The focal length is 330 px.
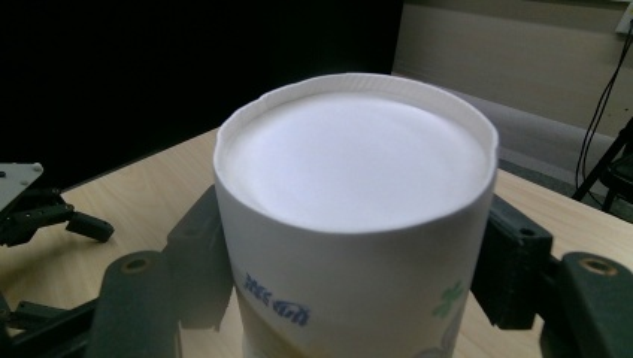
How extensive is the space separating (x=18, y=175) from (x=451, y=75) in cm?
168.0

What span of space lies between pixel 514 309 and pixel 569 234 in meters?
0.33

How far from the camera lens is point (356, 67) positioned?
124.6cm

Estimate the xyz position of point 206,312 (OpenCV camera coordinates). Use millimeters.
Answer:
(-25, 31, 74)

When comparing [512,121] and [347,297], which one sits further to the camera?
[512,121]

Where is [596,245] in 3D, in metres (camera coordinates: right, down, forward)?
(0.275, 0.066, 0.316)

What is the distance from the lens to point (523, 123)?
1.46 meters

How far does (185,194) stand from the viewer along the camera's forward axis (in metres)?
0.41

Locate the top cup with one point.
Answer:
[356, 224]

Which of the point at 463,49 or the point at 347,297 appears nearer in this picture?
the point at 347,297

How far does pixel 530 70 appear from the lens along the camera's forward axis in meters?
1.34

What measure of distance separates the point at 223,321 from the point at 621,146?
1.00 meters

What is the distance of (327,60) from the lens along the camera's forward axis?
3.669 ft

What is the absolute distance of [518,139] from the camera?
1.51 metres

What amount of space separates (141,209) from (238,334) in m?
0.21

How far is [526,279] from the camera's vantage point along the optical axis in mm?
70

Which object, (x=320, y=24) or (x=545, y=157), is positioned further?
(x=545, y=157)

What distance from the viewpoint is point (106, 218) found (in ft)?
1.25
